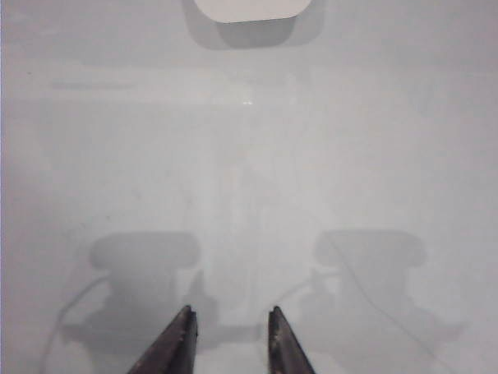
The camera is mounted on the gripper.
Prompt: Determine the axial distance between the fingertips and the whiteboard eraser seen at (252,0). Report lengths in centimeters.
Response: 14.2 cm.

